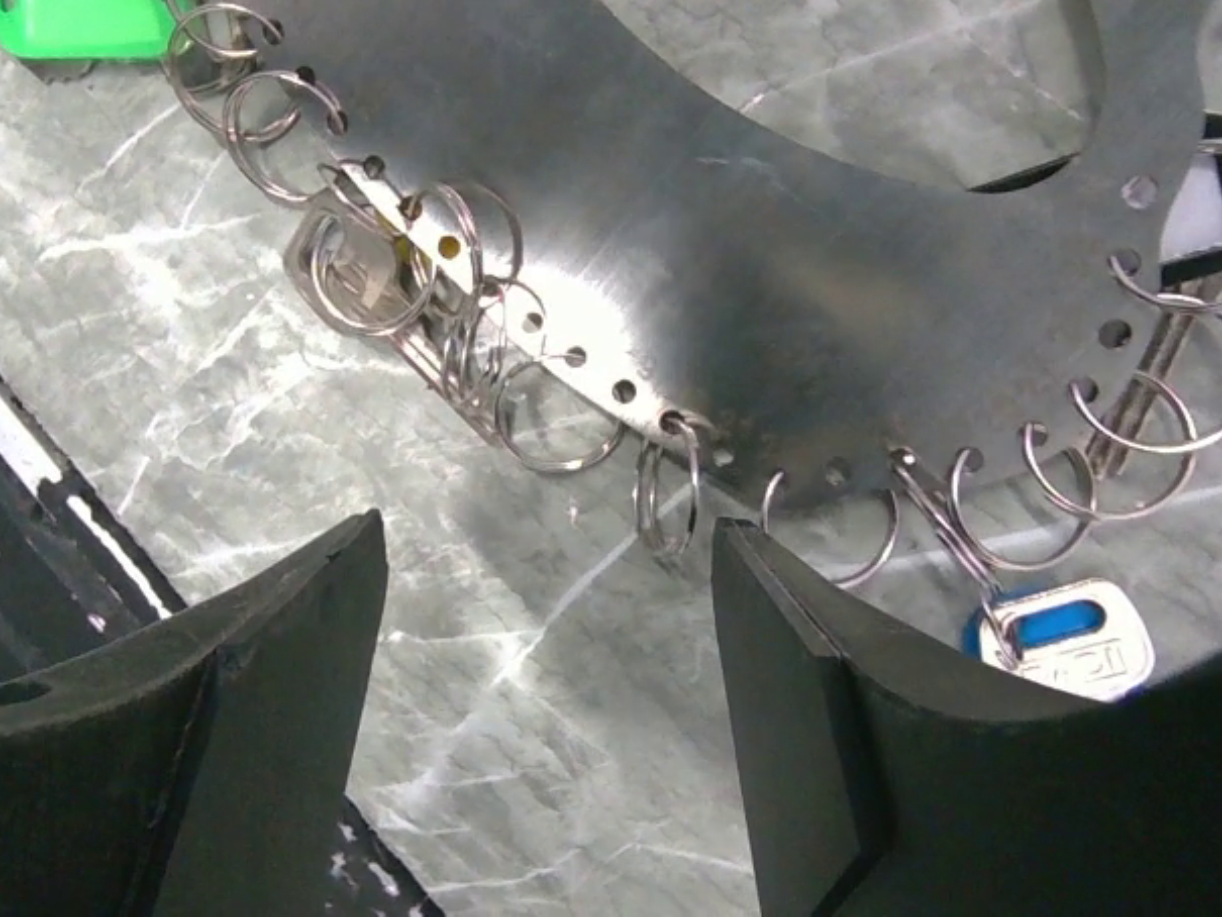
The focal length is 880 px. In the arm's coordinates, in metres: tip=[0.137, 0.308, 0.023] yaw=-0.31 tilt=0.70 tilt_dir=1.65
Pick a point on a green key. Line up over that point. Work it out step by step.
Green key: pixel (71, 9)
Where the gripper would land: (575, 514)
Error right in the image ~ -0.094 m
Error up in the image ~ 0.092 m
Image right, in the arm's axes = (cos(yaw), sin(yaw)) = (cos(-0.31), sin(-0.31)) = (0.952, -0.305)
Image up, in the arm's axes = (-sin(yaw), cos(yaw)) = (0.305, 0.952)
Move = error right * image right + error up * image up = -0.094 * (0.952, -0.305) + 0.092 * (0.305, 0.952) = (-0.061, 0.116) m
New position = tip + move = (0.137, 0.308) + (-0.061, 0.116) = (0.076, 0.424) m
Distance to move = sqrt((-0.061)**2 + 0.116**2) = 0.131 m
Already lined up (within 0.02 m)? 0.131 >= 0.02, so no
